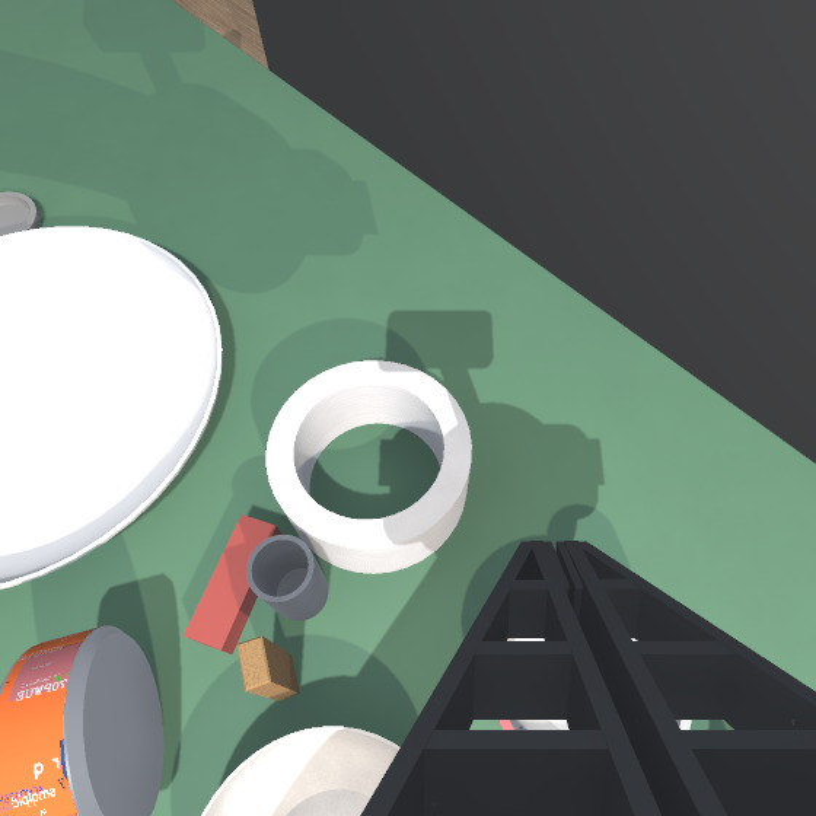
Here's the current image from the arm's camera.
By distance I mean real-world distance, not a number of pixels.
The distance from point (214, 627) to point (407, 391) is 15 centimetres.
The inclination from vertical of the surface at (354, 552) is 1°.
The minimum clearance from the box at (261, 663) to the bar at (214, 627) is 2 centimetres.
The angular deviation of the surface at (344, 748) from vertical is 40°.
